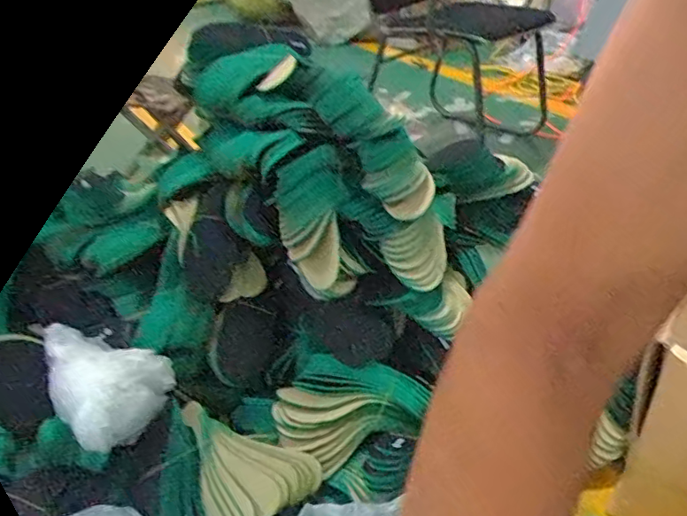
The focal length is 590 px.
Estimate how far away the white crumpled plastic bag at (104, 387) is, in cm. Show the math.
Opposite edges: (47, 385), (176, 385)
True span: about 19.4 cm
Span in the image = 176 - 47 = 129 px
Depth = focal length * true span / span in the image = 590 * 19.4 / 129 = 88.7 cm
